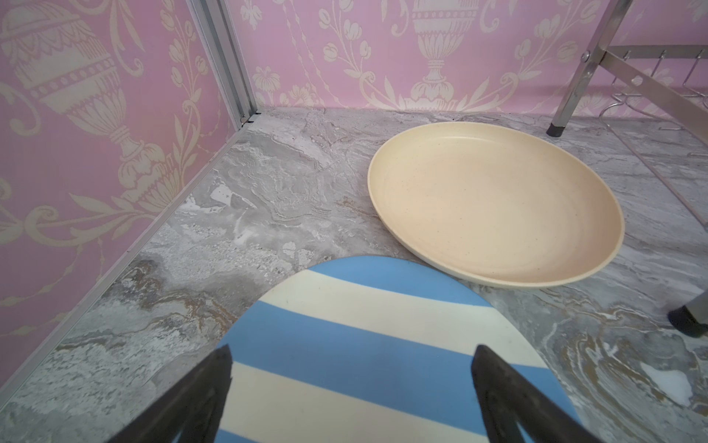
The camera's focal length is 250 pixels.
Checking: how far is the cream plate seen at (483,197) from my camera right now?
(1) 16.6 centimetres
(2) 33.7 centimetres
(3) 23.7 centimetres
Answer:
3
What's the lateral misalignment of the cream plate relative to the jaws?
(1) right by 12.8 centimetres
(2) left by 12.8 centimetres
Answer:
1
